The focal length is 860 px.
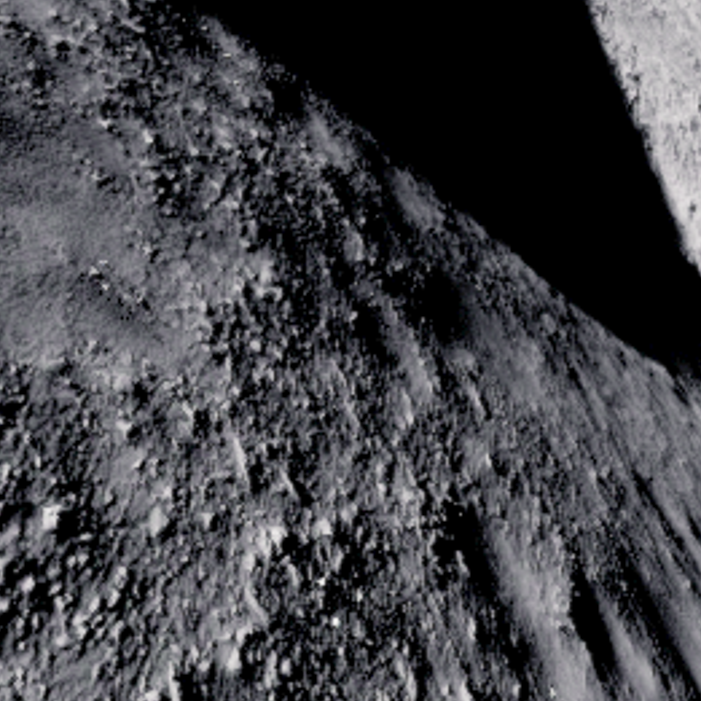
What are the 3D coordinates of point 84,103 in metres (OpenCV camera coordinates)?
(-1.16, -1.14, 4.07)

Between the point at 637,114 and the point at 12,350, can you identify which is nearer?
the point at 12,350

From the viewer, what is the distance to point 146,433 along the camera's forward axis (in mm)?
3113

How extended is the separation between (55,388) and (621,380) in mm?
9148

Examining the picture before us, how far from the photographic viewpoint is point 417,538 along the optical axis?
408cm

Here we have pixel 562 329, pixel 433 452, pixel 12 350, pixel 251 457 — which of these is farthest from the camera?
pixel 562 329

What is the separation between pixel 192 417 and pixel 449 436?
6.68ft

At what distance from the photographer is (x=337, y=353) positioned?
4.58 meters

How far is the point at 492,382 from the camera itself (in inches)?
244

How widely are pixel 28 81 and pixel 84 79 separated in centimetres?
43

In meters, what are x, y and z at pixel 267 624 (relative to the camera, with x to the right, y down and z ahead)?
(-0.22, 0.84, 3.03)

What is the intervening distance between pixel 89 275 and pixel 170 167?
1.16 meters

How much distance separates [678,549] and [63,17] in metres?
6.28

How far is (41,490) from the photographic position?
2.66 m

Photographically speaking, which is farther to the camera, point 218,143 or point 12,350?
point 218,143

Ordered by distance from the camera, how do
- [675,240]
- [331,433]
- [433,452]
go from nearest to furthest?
[331,433]
[433,452]
[675,240]

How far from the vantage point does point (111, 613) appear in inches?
102

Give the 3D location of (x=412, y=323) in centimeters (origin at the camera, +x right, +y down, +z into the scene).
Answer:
(43, -20, 568)

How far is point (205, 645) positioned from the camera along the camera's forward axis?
278 cm

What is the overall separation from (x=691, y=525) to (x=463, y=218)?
3.91m

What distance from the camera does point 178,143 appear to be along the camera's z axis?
458 centimetres

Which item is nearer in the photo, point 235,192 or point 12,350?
point 12,350

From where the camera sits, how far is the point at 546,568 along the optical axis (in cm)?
492
